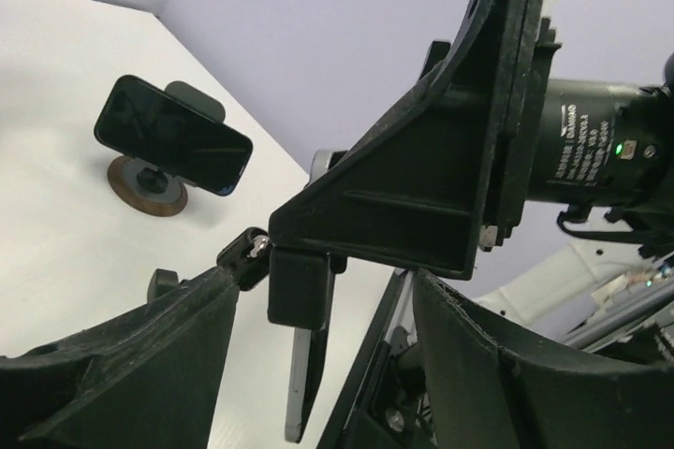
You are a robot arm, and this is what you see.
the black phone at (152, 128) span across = 7.0cm
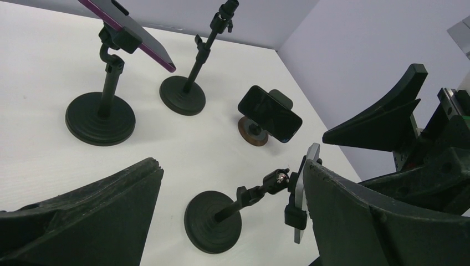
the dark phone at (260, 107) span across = 7.3cm
